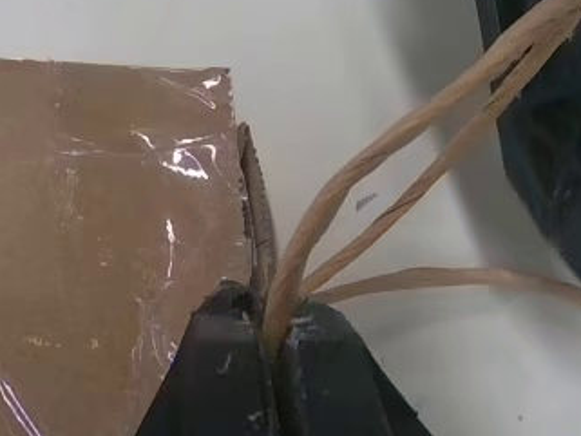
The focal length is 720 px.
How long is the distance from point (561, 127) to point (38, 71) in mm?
95

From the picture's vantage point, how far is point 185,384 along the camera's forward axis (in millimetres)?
70

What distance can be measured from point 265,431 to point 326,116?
166 millimetres

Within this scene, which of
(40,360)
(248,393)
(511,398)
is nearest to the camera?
(248,393)

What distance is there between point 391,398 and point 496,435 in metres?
0.100

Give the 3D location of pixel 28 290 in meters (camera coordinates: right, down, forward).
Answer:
(-0.045, 0.013, 0.119)

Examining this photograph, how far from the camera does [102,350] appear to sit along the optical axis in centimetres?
11.8

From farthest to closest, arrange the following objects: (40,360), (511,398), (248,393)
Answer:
(511,398), (40,360), (248,393)

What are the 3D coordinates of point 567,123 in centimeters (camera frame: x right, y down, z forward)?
(4.7, -1.6, 12.9)

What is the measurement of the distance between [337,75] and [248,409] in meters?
0.177

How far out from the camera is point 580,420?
0.157m

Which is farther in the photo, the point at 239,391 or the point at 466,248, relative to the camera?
the point at 466,248

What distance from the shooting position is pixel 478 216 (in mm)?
187

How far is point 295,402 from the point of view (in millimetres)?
69

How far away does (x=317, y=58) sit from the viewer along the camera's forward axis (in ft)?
0.778

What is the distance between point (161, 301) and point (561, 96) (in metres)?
0.076

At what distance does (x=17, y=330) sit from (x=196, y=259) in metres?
0.034

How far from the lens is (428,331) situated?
0.176 metres

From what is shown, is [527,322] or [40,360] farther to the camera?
[527,322]

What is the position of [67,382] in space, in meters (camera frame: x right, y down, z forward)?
(-0.037, 0.027, 0.114)

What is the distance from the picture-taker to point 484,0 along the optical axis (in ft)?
0.470

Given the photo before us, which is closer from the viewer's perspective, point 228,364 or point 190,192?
point 228,364

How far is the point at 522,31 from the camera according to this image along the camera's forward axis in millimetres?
97
